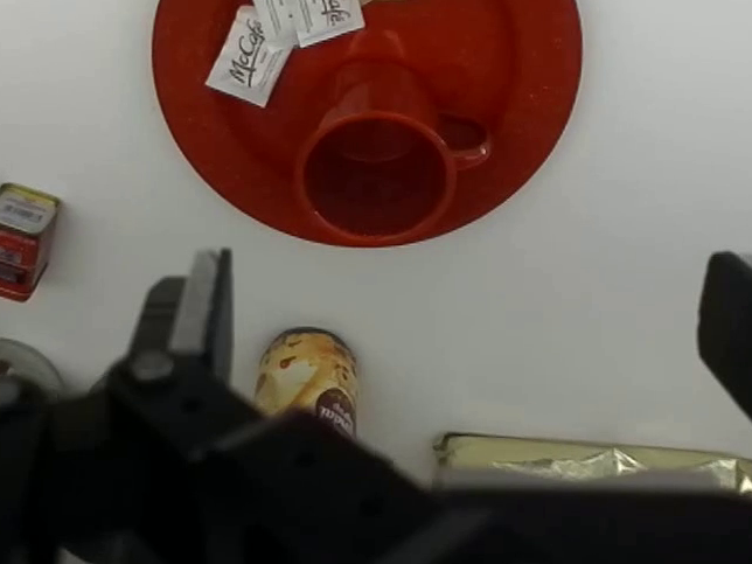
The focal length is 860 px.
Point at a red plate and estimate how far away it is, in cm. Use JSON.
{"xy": [190, 106], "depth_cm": 52.5}
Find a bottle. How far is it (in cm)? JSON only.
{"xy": [307, 369], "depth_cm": 58.5}
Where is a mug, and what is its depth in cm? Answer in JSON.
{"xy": [383, 92], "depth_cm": 47.8}
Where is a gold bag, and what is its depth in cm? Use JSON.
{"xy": [611, 465], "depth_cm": 67.4}
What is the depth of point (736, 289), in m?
0.15
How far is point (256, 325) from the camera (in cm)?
64.0
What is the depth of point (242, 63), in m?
0.51
